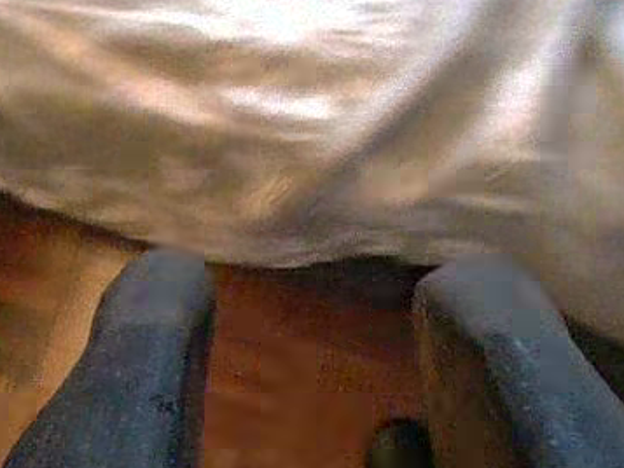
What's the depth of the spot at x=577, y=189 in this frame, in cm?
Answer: 30.6cm
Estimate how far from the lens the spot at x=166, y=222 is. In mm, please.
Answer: 413mm
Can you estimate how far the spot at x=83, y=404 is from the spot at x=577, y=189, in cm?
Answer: 27.8cm
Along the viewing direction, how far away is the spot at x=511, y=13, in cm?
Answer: 30.1cm
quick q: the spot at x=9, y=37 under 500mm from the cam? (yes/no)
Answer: Yes
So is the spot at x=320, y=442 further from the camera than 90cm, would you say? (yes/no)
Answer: No
